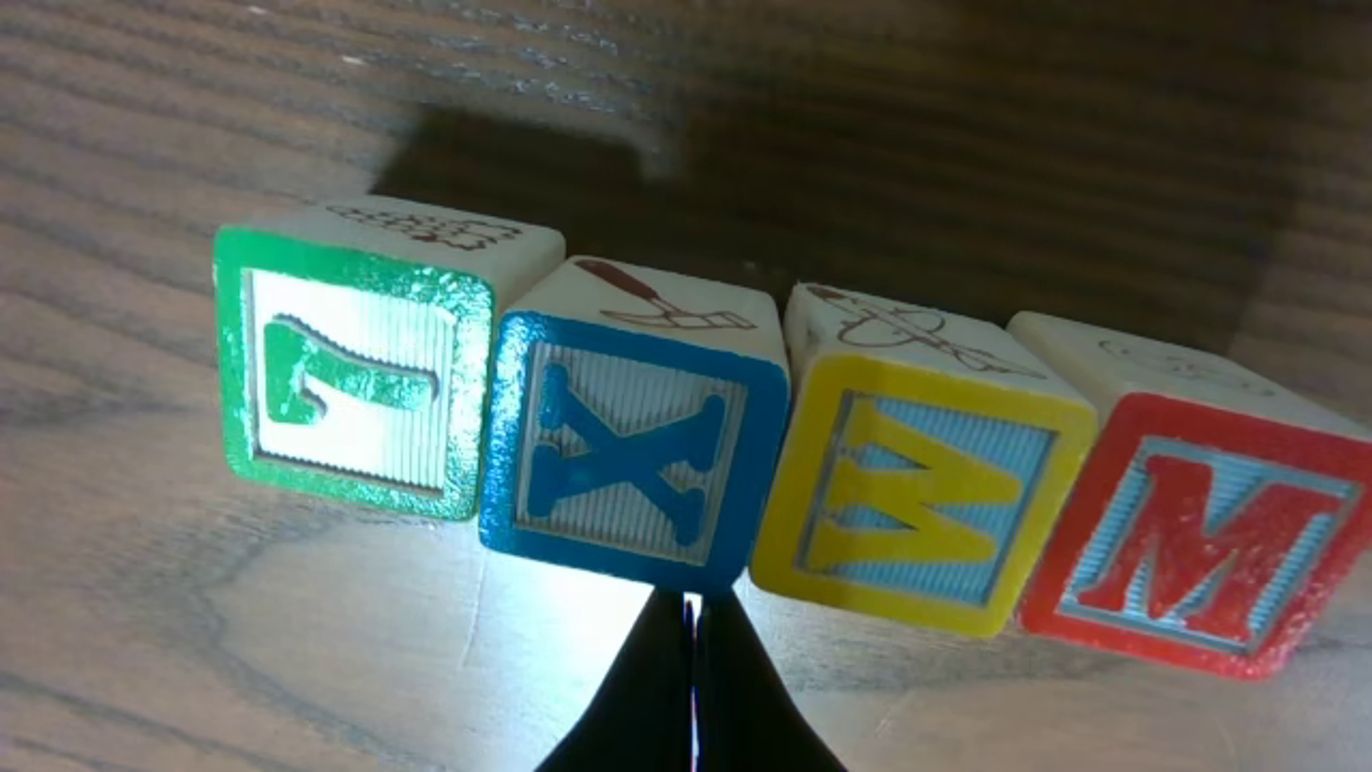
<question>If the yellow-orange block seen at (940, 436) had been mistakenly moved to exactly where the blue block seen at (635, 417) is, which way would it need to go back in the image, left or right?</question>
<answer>right</answer>
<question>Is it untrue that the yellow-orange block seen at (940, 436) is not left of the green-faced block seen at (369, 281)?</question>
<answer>no</answer>
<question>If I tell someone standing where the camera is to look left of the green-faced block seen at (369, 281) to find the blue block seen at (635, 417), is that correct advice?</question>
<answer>no</answer>
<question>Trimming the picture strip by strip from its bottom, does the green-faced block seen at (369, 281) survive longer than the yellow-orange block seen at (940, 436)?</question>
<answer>yes</answer>
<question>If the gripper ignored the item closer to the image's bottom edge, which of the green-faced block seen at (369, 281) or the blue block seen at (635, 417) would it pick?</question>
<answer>the green-faced block</answer>
